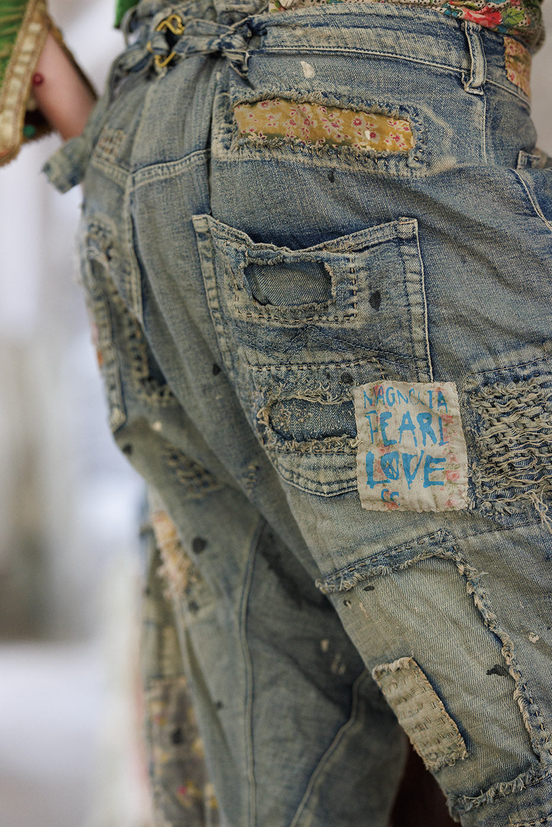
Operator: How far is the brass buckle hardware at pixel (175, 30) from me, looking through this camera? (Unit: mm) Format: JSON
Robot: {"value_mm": 741}
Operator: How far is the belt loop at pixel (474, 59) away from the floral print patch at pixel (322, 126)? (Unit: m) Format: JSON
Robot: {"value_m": 0.115}
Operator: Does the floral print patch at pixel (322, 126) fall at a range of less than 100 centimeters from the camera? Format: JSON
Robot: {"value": true}
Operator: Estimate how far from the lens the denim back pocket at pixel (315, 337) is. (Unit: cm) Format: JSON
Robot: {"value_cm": 68.3}
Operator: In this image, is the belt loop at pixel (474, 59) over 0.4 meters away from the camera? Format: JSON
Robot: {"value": true}
